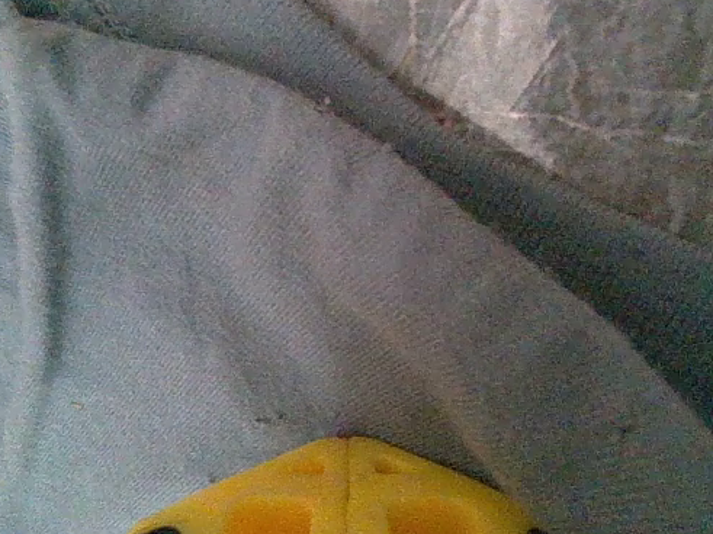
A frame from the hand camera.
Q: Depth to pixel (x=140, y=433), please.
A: 10.4cm.
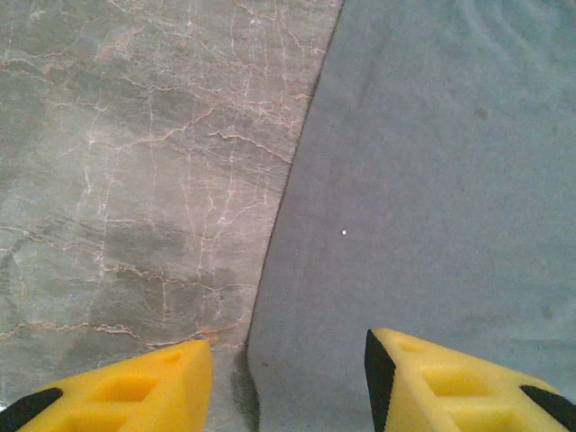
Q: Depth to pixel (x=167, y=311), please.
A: 16.4cm.
